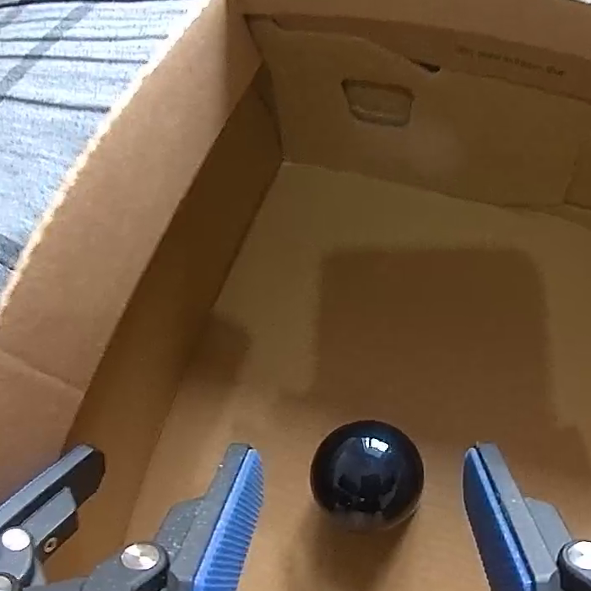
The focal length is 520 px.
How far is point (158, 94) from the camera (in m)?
0.146
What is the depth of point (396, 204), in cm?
24.2
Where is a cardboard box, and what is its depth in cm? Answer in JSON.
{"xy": [555, 230], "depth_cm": 23.0}
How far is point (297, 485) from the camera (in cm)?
19.6
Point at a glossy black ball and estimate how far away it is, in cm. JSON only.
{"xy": [367, 466], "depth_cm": 15.6}
